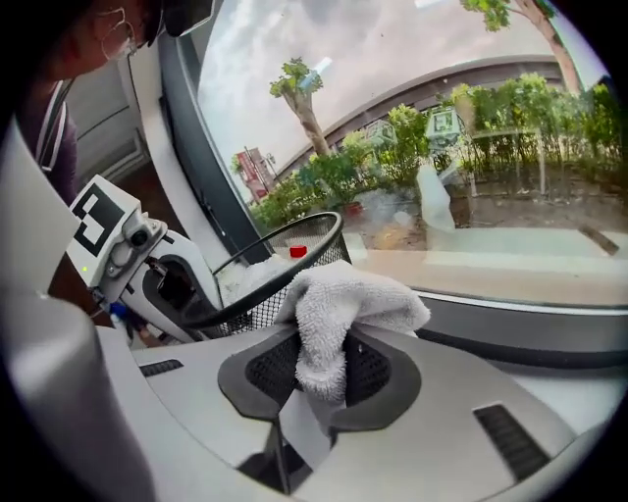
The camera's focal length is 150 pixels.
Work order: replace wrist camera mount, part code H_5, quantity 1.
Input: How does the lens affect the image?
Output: The wide fisheye lens bends straight lines and leaves the corners dark.
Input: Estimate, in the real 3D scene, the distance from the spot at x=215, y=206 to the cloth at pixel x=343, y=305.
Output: Approx. 71.9 cm
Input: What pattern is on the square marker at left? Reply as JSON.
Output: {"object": "square marker", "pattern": "black and white blocks"}
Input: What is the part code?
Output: H_5
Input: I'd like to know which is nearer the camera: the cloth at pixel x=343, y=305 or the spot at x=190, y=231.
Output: The cloth at pixel x=343, y=305
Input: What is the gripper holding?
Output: The gripper is holding a white, fluffy cloth.
